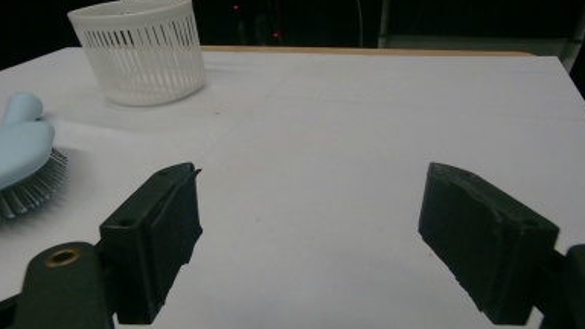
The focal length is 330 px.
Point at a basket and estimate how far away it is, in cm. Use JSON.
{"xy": [142, 55], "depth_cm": 32.5}
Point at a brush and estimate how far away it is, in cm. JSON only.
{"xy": [6, 171], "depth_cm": 19.3}
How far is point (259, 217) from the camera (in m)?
0.203
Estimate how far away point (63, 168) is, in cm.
25.6
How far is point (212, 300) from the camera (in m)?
0.159
